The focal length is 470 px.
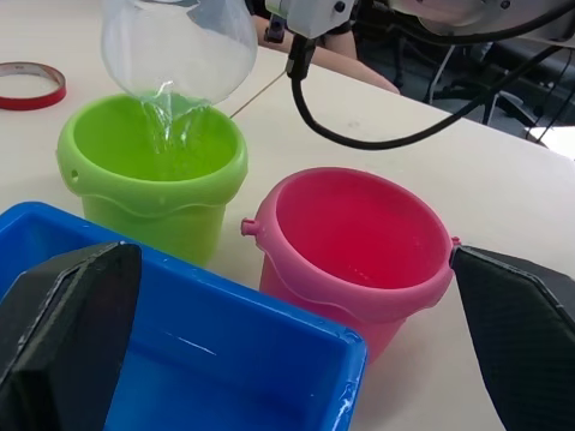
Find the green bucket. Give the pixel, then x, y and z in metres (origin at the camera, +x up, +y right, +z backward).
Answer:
[151, 171], at (0.033, -0.102, -0.351)

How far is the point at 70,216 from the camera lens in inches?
10.36

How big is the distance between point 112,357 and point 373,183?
26.5cm

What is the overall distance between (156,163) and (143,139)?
0.020 meters

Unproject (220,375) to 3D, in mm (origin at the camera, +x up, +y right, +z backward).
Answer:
(-90, -38, -262)

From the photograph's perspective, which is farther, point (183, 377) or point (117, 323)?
point (183, 377)

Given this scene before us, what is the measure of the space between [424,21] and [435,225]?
13.3 cm

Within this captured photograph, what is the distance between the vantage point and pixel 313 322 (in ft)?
0.762

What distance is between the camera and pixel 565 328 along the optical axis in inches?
2.60

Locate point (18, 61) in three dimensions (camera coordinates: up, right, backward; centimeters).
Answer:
(19.0, -33.3, -58.2)

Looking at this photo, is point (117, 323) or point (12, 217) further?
point (12, 217)

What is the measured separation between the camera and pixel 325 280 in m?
0.244

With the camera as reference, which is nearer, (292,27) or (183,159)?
(292,27)

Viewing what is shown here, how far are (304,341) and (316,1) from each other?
0.168m

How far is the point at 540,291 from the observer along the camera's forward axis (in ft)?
0.241

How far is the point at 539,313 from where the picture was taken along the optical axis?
71mm

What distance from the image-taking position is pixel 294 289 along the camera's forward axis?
25.2 cm

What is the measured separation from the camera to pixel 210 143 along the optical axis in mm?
355
